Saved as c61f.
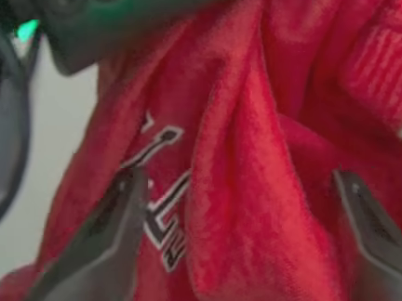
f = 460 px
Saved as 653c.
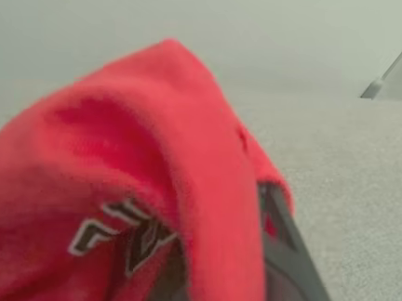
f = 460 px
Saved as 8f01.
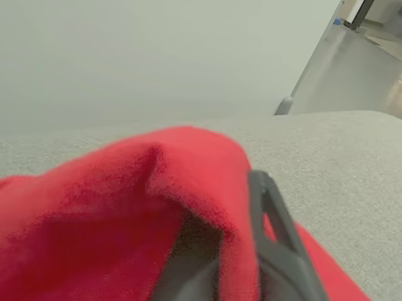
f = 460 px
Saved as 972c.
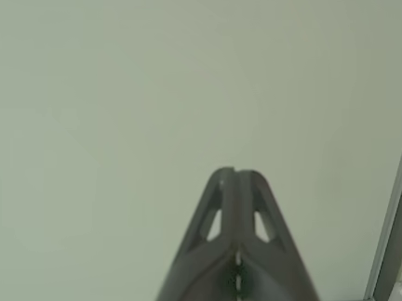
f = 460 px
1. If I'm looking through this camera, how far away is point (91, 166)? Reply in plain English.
Along the camera's viewing axis, point (91, 166) is 30.5 inches out.
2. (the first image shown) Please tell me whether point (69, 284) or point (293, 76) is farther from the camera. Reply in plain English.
Between point (69, 284) and point (293, 76), the more distant from the lens is point (293, 76).
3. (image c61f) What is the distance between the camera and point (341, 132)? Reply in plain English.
The depth of point (341, 132) is 4.2 inches.
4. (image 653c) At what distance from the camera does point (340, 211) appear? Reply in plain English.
Point (340, 211) is at a depth of 14.3 inches.
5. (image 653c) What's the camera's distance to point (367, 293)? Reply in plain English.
Looking through the camera, point (367, 293) is about 11.8 inches away.
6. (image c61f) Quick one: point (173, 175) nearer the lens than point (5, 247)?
yes
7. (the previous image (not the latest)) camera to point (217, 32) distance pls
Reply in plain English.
The photo places point (217, 32) at a depth of 33.0 inches.
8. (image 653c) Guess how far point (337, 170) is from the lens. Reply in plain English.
Judging by eye, point (337, 170) is 16.3 inches from the camera.
